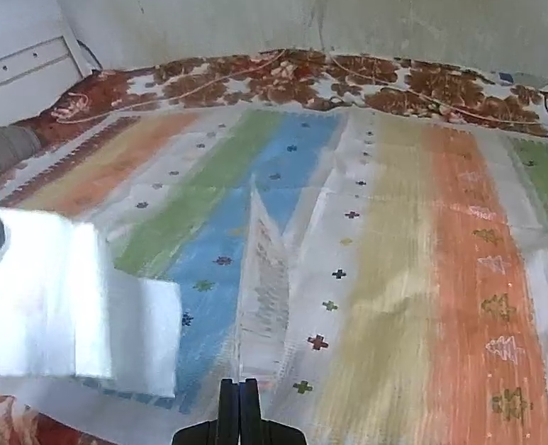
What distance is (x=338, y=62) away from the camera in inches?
48.29

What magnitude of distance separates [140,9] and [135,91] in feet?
1.17

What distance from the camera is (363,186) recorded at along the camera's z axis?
26.47 inches

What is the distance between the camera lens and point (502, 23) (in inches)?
40.70

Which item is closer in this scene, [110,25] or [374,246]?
[374,246]

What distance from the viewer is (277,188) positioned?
684 mm

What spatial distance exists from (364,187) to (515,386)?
0.40m

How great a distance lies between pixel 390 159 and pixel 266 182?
0.23 meters

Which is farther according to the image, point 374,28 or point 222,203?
point 374,28

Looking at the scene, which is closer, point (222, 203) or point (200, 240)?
point (200, 240)

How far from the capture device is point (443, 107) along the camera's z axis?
1014mm

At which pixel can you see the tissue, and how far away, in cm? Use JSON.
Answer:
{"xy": [76, 310], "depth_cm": 15.0}

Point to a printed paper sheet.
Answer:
(266, 300)

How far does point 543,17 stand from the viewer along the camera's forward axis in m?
0.97

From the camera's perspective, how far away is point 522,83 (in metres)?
1.04

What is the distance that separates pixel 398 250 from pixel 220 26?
3.622 ft

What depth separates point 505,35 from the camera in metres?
1.05

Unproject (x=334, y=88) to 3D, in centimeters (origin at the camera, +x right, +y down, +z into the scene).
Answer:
(16.6, -36.3, 112.9)

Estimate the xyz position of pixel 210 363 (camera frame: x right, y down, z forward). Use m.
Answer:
(-0.058, 0.129, 0.381)

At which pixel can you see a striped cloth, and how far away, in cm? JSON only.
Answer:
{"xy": [452, 293], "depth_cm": 45.2}
